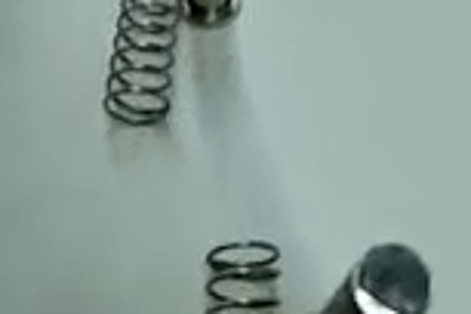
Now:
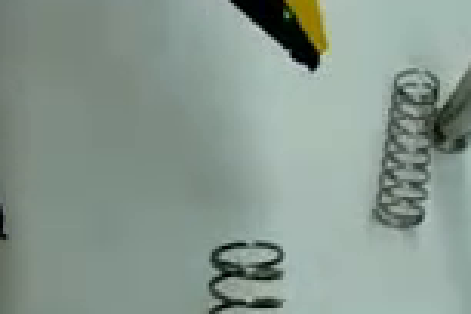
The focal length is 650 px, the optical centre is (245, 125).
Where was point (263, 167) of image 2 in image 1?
out of view
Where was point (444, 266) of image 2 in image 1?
[218, 152]
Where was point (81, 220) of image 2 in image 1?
out of view
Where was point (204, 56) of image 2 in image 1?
out of view
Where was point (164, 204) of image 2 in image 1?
out of view
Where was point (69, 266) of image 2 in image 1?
out of view
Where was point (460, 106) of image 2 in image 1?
out of view
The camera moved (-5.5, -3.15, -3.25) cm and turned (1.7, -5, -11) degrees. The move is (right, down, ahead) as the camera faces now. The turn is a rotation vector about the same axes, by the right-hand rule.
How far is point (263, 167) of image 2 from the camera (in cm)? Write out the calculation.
In image 1: out of view, so can't triangulate
Depth by eye ≈ 19.9 cm
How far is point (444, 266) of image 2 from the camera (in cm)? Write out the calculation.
In image 1: (218, 152)
Lens distortion: too large to triangulate
Depth by eye ≈ 18.7 cm
